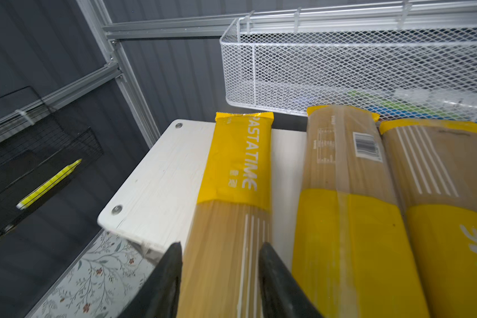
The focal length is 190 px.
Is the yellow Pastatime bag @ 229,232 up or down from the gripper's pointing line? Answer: Down.
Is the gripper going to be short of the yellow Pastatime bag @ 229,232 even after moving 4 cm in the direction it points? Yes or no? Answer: Yes.
